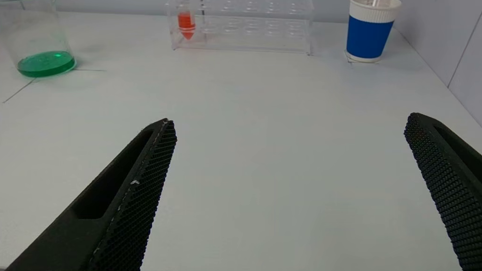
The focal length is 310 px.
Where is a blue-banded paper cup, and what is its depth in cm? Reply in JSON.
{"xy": [371, 18], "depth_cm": 45.2}
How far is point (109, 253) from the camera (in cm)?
7.2
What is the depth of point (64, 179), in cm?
28.2
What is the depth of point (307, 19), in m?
0.54
